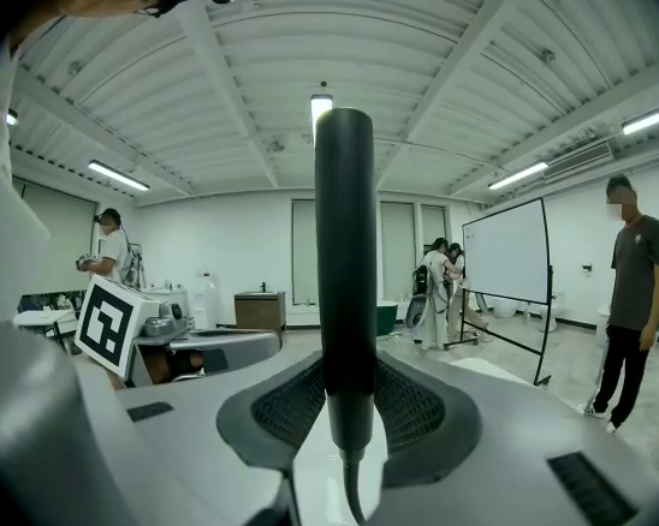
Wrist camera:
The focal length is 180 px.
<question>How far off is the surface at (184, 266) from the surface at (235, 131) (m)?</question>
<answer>4.14 m.</answer>
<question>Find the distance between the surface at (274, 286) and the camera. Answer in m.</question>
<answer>4.97 m.</answer>
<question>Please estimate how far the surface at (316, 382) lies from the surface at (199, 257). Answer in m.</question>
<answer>6.14 m.</answer>
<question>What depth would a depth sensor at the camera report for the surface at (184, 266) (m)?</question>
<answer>4.83 m.</answer>
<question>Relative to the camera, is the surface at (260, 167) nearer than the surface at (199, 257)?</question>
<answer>Yes.</answer>
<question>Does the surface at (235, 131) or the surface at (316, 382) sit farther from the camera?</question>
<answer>The surface at (235, 131).</answer>
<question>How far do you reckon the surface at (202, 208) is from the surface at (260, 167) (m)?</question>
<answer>2.34 m.</answer>
